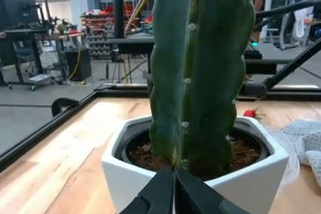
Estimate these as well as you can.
How far is the pot at [134, 169] from me, looking through this camera in cm? Answer in JSON. -> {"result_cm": 16.0}
What is the lateral distance, with direction, from the gripper tips to the pot at [134, 169] in cm? Answer in JSON. Count right as positive. -> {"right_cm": -2.1}
